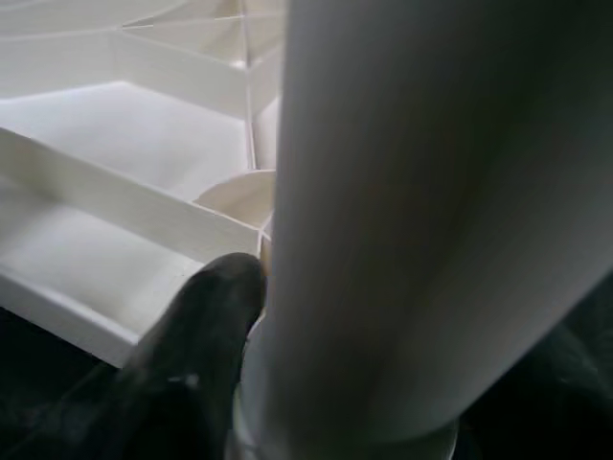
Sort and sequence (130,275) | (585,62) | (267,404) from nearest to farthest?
1. (585,62)
2. (267,404)
3. (130,275)

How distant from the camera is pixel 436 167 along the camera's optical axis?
42 millimetres

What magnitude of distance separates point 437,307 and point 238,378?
0.116ft

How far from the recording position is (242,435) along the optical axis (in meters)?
0.071

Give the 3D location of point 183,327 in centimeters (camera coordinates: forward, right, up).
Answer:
(6.6, -2.1, -1.7)

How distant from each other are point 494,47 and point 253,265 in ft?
0.191

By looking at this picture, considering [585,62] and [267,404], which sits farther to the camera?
[267,404]

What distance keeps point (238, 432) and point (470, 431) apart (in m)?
0.041

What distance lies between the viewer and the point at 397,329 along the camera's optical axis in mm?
53

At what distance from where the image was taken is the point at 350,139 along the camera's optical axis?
0.047 meters

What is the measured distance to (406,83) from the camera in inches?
1.67

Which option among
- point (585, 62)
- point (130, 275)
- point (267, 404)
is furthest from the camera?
point (130, 275)

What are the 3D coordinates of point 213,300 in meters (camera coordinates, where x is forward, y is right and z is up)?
(0.072, -0.017, -0.014)

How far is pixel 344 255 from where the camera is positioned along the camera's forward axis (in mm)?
50

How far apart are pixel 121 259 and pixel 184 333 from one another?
0.118 meters

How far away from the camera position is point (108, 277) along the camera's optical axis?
0.517ft

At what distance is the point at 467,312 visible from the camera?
5.3 centimetres

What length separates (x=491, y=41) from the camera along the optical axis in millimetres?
37

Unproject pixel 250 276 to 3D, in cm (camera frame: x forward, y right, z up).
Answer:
(7.6, -1.1, -1.0)

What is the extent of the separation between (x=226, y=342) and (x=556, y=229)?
0.169 feet

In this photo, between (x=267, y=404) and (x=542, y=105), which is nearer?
(x=542, y=105)

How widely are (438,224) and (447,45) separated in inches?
0.74
